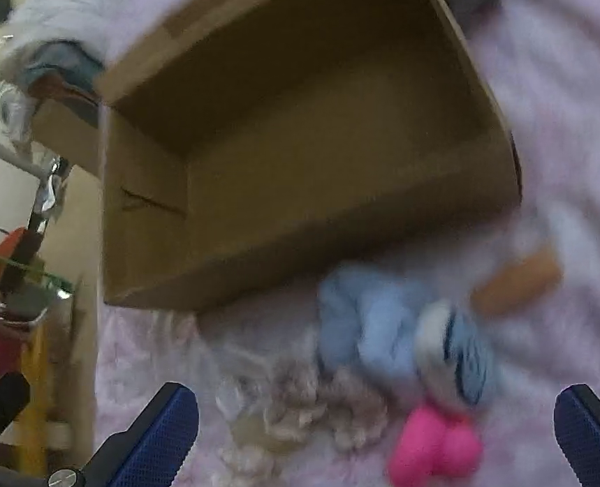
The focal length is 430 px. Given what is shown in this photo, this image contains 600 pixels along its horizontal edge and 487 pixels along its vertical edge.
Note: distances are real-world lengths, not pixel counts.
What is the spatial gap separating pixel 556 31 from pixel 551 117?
95mm

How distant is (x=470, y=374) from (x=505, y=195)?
0.109m

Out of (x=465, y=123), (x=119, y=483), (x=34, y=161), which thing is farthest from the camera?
(x=34, y=161)

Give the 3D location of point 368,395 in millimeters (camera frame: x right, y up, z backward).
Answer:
(37, -87, -233)

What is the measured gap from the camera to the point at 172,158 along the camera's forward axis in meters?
0.419

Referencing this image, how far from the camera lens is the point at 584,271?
195 mm

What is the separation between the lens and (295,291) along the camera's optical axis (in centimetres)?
31.3

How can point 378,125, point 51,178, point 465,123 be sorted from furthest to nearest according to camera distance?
point 51,178 → point 378,125 → point 465,123

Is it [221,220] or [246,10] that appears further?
[221,220]

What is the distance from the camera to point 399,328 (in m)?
0.210

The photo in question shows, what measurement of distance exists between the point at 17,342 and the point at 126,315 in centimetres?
145.1

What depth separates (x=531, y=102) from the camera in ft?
0.882

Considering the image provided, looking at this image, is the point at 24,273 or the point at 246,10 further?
the point at 24,273

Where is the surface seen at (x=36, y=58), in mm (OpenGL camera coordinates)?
(-445, 300, -562)

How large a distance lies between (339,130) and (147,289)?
0.634 feet

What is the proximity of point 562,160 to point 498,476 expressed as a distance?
20.0 cm

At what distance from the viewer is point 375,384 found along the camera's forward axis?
0.769 feet

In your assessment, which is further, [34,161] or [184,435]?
[34,161]

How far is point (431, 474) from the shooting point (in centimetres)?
20.3

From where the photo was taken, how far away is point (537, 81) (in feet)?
0.898

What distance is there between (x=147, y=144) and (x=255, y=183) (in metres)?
0.119

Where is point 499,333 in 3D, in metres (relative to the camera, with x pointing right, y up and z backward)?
(0.108, -0.050, -0.214)

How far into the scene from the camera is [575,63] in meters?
0.258
